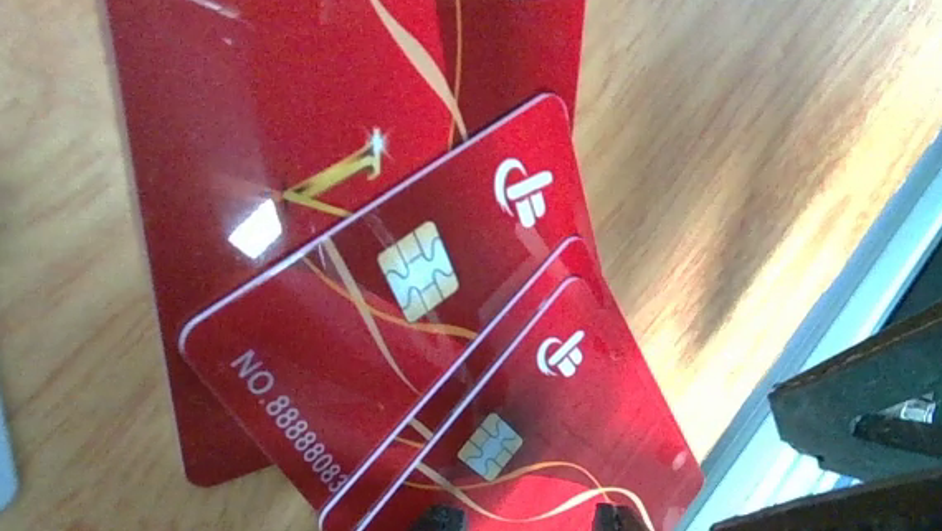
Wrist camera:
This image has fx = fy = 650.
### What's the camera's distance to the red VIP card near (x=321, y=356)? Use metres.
0.074 m.

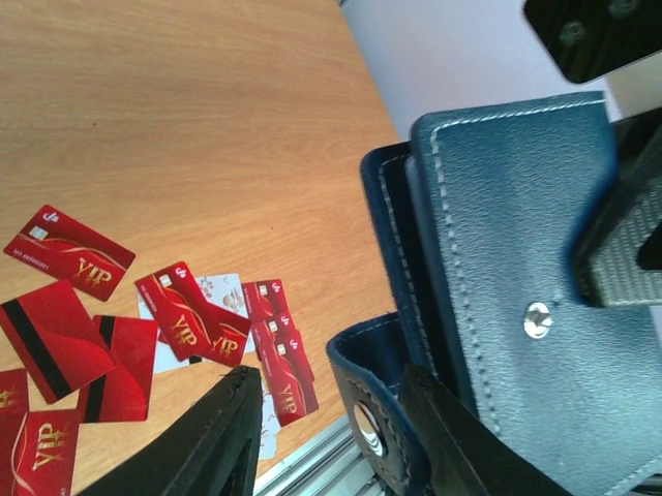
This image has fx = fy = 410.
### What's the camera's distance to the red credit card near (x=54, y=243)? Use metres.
0.340 m.

